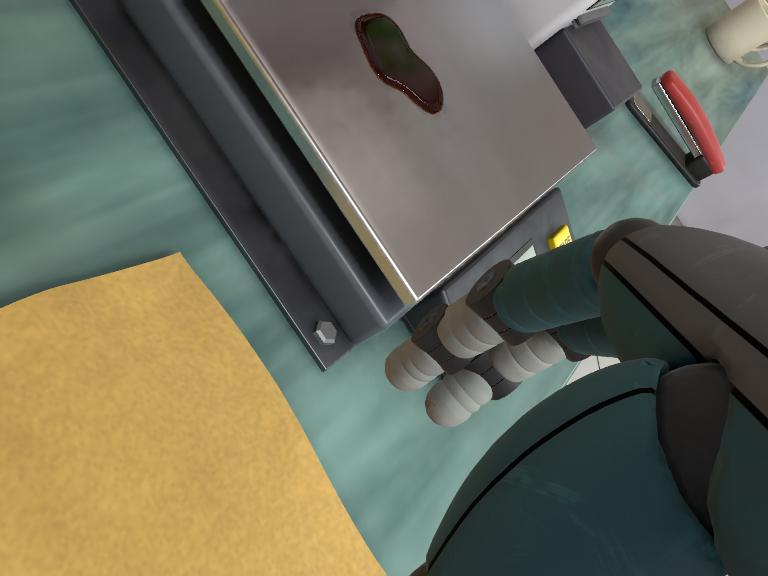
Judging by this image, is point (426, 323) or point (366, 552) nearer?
point (426, 323)

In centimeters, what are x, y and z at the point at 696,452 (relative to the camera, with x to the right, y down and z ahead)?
(3.0, 1.6, 7.1)

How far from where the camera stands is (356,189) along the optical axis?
0.352 m

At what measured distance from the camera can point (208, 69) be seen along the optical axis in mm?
360

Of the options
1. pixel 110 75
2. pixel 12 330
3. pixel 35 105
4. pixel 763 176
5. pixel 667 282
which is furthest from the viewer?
pixel 763 176

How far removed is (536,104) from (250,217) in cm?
25.8

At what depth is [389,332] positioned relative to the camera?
0.417 metres

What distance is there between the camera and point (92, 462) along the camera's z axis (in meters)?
0.273

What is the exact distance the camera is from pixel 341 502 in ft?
1.115

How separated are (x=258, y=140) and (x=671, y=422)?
1.030ft

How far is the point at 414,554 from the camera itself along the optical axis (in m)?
0.363

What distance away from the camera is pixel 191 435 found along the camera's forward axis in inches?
11.98

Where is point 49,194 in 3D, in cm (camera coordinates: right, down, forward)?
(-14.2, -4.0, 31.0)

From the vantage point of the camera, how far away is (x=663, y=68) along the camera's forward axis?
101.8 cm

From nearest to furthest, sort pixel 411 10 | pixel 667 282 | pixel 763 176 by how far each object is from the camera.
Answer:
pixel 667 282 → pixel 411 10 → pixel 763 176

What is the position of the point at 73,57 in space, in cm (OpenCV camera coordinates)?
(-14.7, -10.9, 34.8)

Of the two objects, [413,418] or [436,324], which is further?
[413,418]

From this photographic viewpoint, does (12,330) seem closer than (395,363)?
No

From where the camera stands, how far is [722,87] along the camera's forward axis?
3.962 feet

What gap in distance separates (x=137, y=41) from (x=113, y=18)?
0.015 m

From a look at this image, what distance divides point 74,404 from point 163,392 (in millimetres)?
37

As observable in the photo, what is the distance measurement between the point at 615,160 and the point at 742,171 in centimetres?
248.5

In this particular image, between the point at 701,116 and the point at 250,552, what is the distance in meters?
0.742
